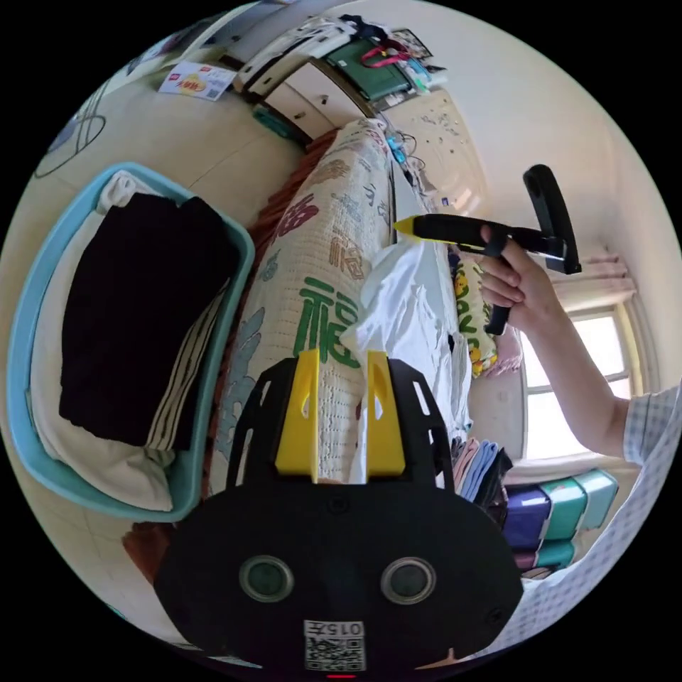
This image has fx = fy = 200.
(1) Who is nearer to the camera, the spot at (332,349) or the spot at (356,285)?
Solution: the spot at (332,349)
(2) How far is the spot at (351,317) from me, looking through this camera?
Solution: 21.8 centimetres
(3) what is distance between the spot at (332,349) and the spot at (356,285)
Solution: 9.7 centimetres
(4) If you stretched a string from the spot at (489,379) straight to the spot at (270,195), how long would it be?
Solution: 185.7 centimetres
